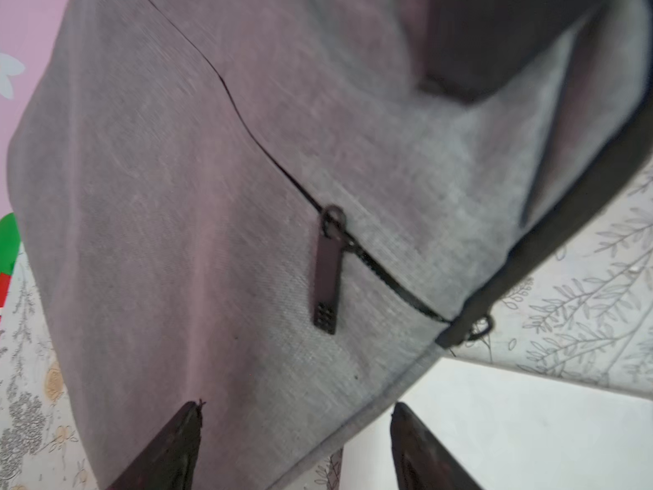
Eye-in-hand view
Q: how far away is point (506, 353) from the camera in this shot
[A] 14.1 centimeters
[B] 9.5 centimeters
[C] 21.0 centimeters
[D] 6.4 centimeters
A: [A]
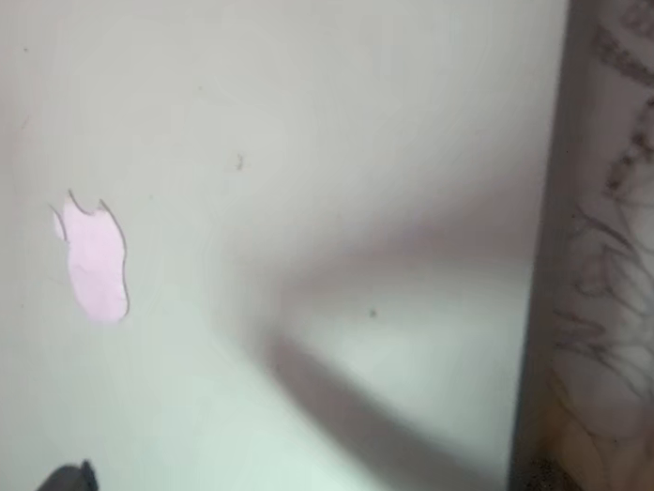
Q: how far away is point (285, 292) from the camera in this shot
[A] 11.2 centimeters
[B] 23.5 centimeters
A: [A]
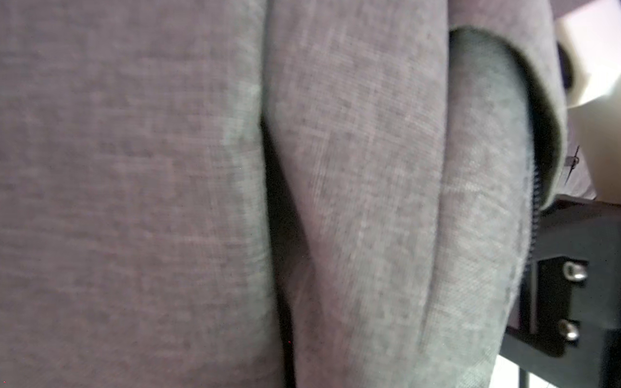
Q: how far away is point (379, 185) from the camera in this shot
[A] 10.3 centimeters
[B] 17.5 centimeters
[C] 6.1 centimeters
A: [C]
